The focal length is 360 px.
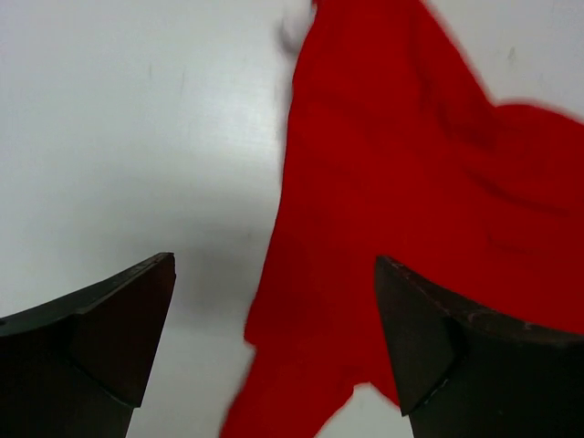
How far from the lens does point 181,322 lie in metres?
0.302

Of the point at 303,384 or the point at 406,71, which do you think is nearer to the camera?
the point at 406,71

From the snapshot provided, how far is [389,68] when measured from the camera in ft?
0.896

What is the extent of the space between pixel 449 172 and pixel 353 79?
0.110m

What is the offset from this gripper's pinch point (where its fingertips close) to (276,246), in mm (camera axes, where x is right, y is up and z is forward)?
(-1, -3, 146)

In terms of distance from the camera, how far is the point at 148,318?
124 millimetres

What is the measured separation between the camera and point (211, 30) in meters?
0.265

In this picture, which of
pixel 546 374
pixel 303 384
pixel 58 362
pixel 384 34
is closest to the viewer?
pixel 546 374

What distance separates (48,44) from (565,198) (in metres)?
0.433

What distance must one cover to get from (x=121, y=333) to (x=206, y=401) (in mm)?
247

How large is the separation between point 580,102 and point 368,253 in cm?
21.8

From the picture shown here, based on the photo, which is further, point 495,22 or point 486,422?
point 495,22

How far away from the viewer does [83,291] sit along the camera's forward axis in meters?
0.101

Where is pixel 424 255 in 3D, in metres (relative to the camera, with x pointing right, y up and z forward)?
(0.119, -0.028, 0.305)

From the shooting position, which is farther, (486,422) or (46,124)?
(46,124)

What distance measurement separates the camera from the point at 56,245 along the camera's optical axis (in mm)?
283

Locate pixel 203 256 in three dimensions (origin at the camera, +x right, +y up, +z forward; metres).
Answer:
(-0.066, -0.028, 0.294)

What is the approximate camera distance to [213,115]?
10.85 inches

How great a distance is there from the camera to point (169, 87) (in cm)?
26.9

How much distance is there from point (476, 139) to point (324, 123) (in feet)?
0.420

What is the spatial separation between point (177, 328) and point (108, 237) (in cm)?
9.4

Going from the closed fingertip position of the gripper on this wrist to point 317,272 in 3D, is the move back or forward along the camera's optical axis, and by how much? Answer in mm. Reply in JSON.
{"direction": "forward", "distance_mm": 151}

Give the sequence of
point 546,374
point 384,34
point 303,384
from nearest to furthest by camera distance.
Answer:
point 546,374 → point 384,34 → point 303,384

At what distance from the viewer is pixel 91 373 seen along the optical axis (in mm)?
89

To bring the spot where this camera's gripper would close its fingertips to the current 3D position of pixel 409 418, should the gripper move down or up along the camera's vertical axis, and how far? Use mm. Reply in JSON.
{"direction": "down", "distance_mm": 42}

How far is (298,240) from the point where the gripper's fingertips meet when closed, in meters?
0.147

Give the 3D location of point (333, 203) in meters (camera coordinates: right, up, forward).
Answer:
(0.039, 0.015, 0.291)
